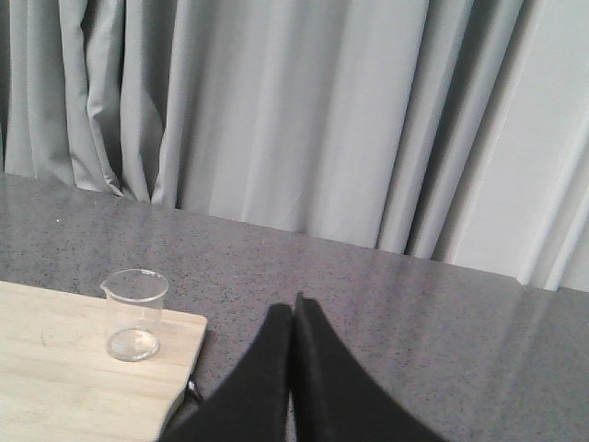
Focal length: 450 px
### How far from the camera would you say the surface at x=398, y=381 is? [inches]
17.8

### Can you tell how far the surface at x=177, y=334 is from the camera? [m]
0.423

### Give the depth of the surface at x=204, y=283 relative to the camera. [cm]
55.4

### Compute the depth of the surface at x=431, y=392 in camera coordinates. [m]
0.446

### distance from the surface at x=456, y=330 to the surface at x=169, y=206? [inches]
19.1

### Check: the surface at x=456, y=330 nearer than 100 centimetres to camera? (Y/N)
Y

